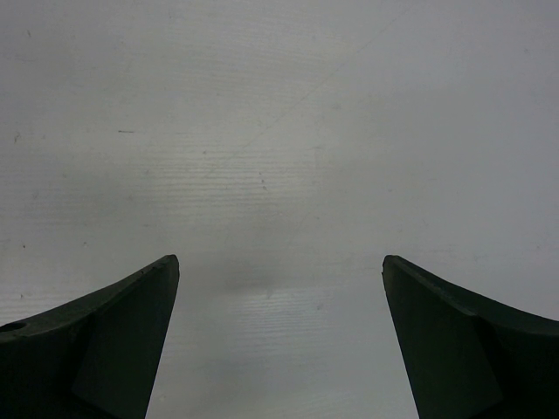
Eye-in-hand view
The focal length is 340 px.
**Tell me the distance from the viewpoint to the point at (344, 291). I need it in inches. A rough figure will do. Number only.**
10

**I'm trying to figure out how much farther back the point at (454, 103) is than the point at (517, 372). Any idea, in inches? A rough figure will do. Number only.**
8

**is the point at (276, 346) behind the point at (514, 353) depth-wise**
Yes.

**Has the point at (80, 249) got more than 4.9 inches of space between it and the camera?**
Yes.

